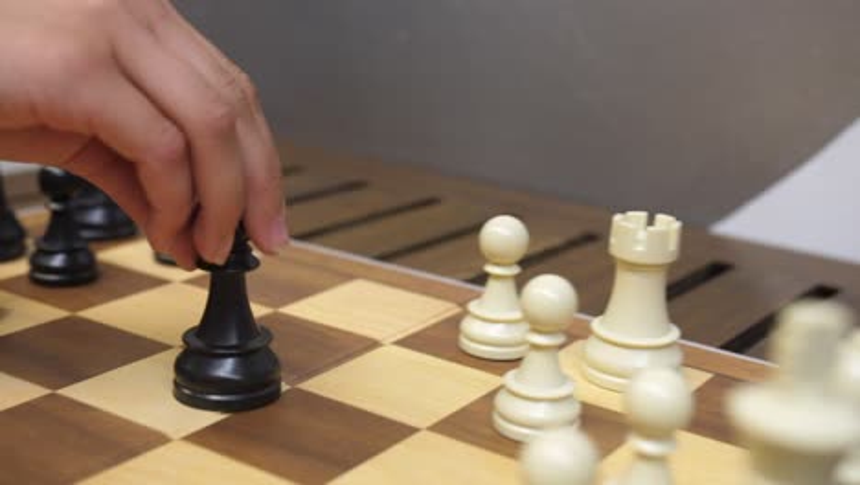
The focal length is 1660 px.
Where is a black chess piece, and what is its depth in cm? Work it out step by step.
Pixel: (228, 344)
Endpoints: (223, 410), (239, 228)
Size in pixels = √((239 − 223)² + (410 − 228)²) = 183 px
True size ≈ 6.0 cm
Distance = focal length × true size ÷ size in pixels = 1660 × 6.0 ÷ 183 = 54.4 cm
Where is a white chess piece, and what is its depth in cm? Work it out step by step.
Pixel: (636, 304)
Endpoints: (620, 390), (658, 214)
Size in pixels = √((658 − 620)² + (390 − 214)²) = 180 px
True size ≈ 6.2 cm
Distance = focal length × true size ÷ size in pixels = 1660 × 6.2 ÷ 180 = 57.2 cm
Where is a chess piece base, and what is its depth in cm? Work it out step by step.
Pixel: (226, 375)
Endpoints: (175, 373), (280, 373)
Size in pixels = 280 − 175 = 105 px
True size ≈ 3.4 cm
Distance = focal length × true size ÷ size in pixels = 1660 × 3.4 ÷ 105 = 53.8 cm
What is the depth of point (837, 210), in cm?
75.1
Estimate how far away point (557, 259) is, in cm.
72.5
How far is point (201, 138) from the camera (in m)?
0.522
